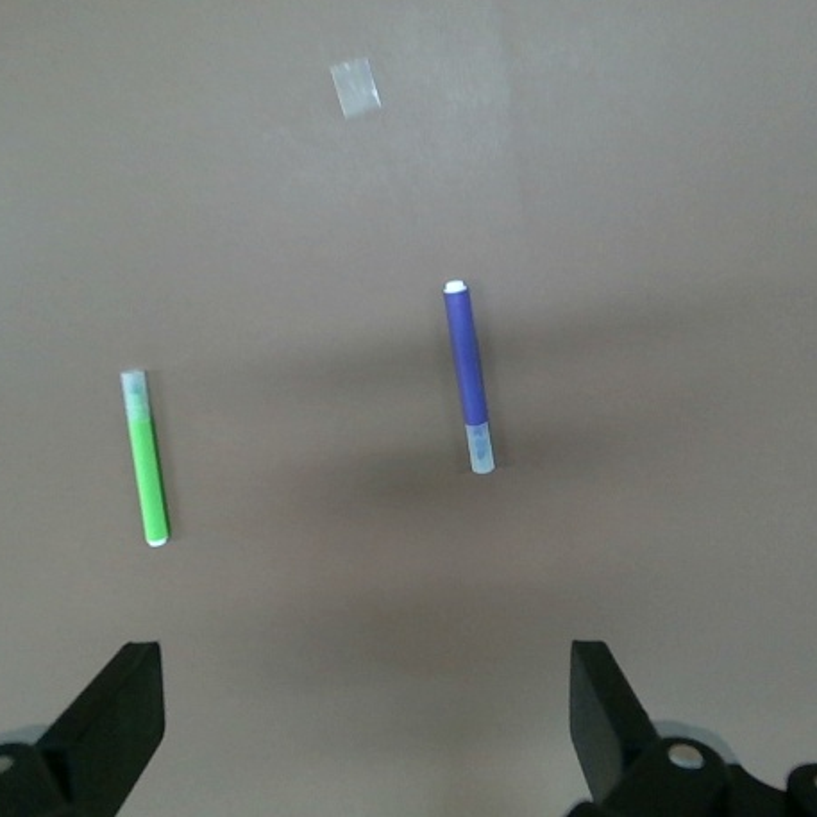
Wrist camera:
If the green pen seen at [145, 458] and the purple-blue pen seen at [465, 370] were packed into a tray keeping their left-to-right order from the photo, which end would the purple-blue pen seen at [465, 370] go in, right or left?
Answer:
right
If this camera image were flipped horizontally once, which side of the green pen seen at [145, 458] would the purple-blue pen seen at [465, 370] be on: right or left?
Answer:
left
